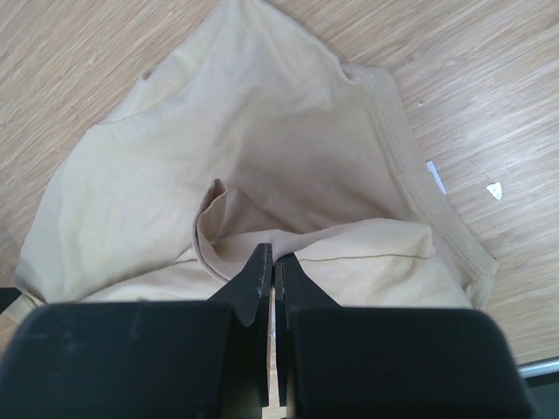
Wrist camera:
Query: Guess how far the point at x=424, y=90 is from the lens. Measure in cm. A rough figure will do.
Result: The point at x=424, y=90 sits 26 centimetres from the camera.
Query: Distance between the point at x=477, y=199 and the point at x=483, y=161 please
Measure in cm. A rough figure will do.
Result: Measured point to point, the point at x=477, y=199 and the point at x=483, y=161 are 3 centimetres apart.
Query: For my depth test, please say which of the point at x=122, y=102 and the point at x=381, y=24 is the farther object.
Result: For the point at x=122, y=102 versus the point at x=381, y=24, the deeper object is the point at x=122, y=102.
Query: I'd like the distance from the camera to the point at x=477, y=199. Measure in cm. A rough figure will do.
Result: The point at x=477, y=199 sits 27 centimetres from the camera.
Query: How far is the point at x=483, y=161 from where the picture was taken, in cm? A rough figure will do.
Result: From where the picture was taken, the point at x=483, y=161 is about 26 centimetres away.
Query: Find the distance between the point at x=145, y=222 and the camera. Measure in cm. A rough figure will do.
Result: The point at x=145, y=222 is at a depth of 37 centimetres.
